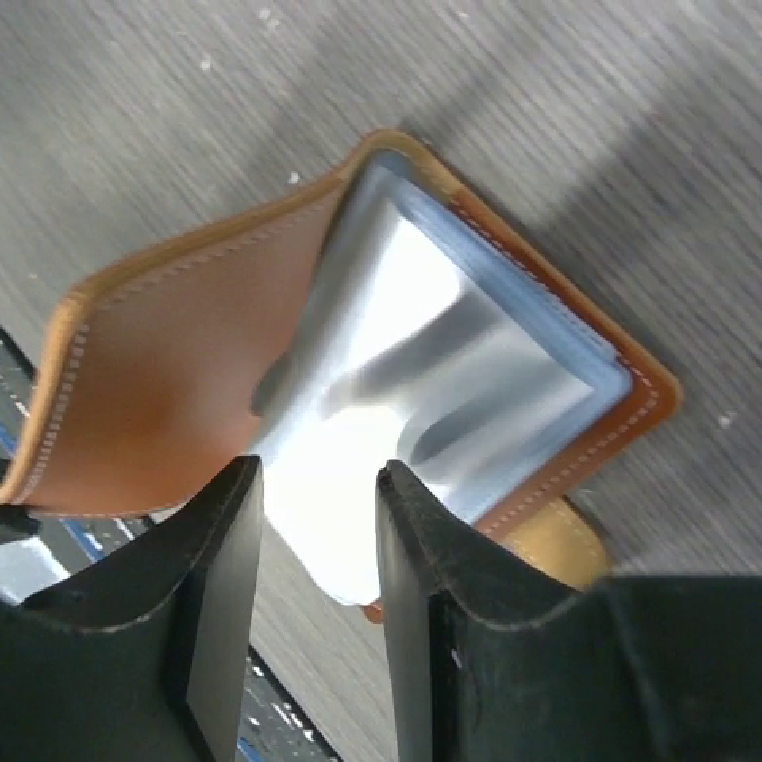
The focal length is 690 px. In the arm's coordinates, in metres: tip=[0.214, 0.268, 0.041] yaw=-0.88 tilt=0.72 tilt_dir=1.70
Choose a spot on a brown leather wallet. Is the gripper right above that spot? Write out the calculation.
Brown leather wallet: pixel (170, 332)
Where the gripper would land: (370, 428)
Error right in the image ~ -0.002 m
Error up in the image ~ 0.045 m
Image right, in the arm's axes = (cos(yaw), sin(yaw)) = (cos(-0.88), sin(-0.88)) = (0.637, -0.771)
Image up, in the arm's axes = (-sin(yaw), cos(yaw)) = (0.771, 0.637)
Move = error right * image right + error up * image up = -0.002 * (0.637, -0.771) + 0.045 * (0.771, 0.637) = (0.033, 0.030) m
New position = tip + move = (0.214, 0.268) + (0.033, 0.030) = (0.247, 0.298) m
Length of the move = sqrt(0.033**2 + 0.030**2) = 0.045 m
Lined up (within 0.02 m)? 0.045 >= 0.02, so no
